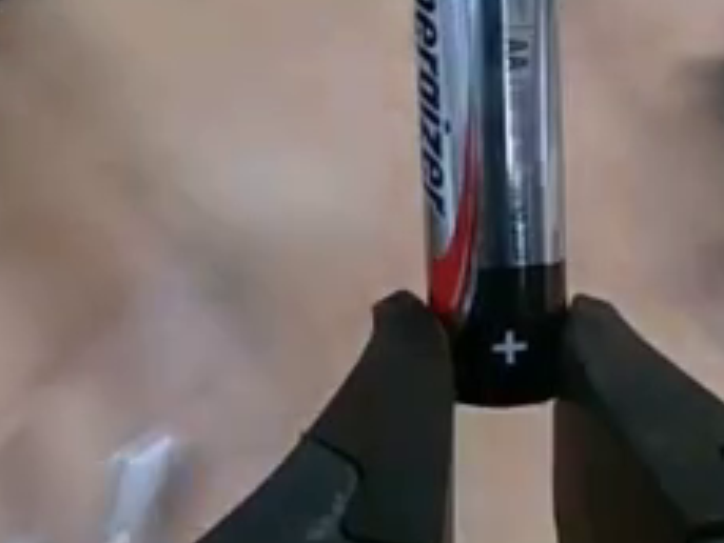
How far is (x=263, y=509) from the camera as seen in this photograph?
0.216 ft

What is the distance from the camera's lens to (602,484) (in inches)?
2.84

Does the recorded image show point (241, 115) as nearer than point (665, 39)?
No

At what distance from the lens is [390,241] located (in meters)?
0.322

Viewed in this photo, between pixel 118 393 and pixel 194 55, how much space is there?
14.0cm

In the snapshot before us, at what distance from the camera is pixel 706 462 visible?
7.0 centimetres

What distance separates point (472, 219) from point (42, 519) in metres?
0.279

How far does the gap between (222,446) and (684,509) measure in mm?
265

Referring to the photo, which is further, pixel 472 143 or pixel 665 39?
pixel 665 39

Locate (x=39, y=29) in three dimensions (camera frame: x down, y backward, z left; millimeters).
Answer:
(-110, -463, 147)

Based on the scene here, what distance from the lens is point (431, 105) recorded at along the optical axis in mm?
98

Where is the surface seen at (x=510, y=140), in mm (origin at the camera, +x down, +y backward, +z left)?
(-12, -96, -14)

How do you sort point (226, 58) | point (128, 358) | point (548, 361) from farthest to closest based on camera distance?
point (226, 58) → point (128, 358) → point (548, 361)

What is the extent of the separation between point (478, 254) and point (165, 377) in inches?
10.07

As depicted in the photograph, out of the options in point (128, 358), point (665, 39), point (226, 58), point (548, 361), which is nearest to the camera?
point (548, 361)

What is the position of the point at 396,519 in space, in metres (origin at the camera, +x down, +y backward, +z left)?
(0.015, -0.064, -0.002)

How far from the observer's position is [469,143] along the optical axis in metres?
0.097

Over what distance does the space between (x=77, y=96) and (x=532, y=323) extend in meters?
0.365

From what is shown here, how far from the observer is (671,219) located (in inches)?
11.10

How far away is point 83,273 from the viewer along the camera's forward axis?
0.379 metres

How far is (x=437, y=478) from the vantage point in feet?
0.229

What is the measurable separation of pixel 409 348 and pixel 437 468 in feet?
0.076

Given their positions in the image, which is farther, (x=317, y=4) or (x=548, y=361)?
(x=317, y=4)
